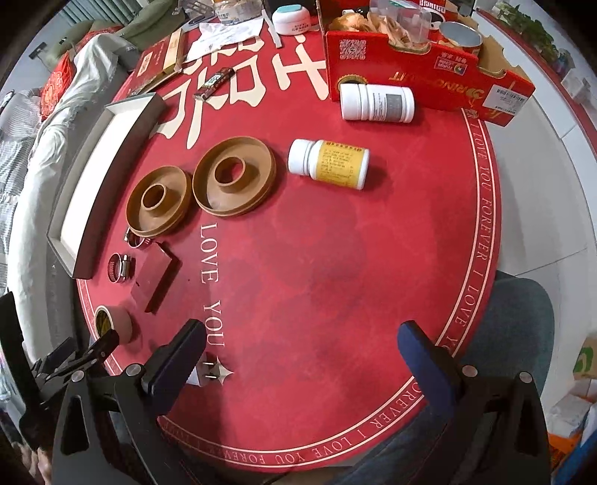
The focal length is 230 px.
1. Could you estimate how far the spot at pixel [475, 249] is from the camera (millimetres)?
167 mm
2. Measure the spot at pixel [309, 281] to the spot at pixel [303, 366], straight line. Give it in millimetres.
71 mm
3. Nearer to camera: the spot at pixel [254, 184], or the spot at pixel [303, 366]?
the spot at pixel [303, 366]
